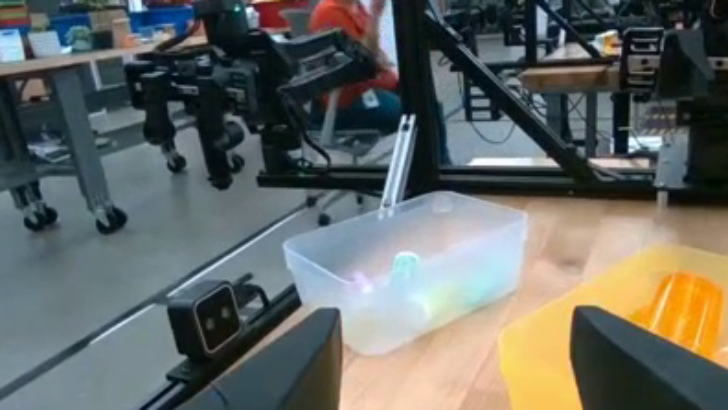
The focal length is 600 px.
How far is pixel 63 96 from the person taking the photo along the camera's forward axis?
11.158 feet

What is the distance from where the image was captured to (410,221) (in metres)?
0.580

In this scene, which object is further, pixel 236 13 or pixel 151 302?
pixel 151 302

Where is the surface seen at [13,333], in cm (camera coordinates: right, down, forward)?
(-139.9, 52.0, 246.5)

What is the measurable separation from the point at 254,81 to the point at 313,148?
6.98 inches

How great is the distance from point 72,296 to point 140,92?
7.570 ft

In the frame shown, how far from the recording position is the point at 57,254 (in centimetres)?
331.6

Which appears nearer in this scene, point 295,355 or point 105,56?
point 295,355

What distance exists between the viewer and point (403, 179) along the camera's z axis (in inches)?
29.97

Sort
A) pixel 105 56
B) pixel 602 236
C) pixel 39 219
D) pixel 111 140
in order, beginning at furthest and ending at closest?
1. pixel 111 140
2. pixel 39 219
3. pixel 105 56
4. pixel 602 236

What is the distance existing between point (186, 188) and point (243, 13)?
12.162ft

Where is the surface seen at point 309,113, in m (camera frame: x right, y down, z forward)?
(-0.087, -0.150, 0.997)

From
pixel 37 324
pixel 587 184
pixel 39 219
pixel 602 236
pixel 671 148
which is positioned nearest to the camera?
pixel 602 236

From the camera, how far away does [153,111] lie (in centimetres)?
77.4

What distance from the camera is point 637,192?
0.689 meters

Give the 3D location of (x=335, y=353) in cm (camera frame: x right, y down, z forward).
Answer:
(-0.4, 2.4, 9.4)

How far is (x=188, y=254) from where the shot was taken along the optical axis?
3083 mm

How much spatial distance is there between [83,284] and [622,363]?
3.121m

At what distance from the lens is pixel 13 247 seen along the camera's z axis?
11.619 ft

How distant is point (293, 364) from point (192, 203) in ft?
13.321

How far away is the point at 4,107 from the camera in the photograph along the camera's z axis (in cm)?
344.0

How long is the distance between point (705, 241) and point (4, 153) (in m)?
3.793

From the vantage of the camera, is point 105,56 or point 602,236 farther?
point 105,56
